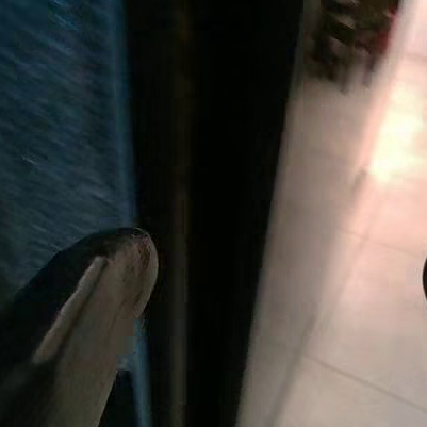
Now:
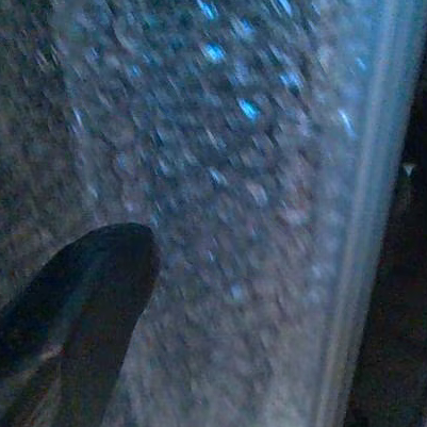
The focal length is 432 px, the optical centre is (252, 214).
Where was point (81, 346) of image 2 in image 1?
on the gripper
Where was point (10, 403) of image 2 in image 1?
on the gripper
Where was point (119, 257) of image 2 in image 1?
on the gripper
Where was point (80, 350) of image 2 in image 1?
on the gripper
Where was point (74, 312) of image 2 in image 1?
on the gripper
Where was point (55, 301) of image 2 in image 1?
on the gripper
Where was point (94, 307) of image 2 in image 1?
on the gripper
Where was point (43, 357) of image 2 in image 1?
on the gripper
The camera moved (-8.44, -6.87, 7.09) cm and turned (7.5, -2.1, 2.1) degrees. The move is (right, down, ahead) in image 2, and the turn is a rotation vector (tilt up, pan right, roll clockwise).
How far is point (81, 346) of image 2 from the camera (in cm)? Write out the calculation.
Same point in image 1: it moves with the camera, so can't triangulate
Estimated depth ≈ 6.2 cm
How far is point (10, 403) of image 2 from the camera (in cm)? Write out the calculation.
Same point in image 1: it moves with the camera, so can't triangulate
Estimated depth ≈ 5.2 cm
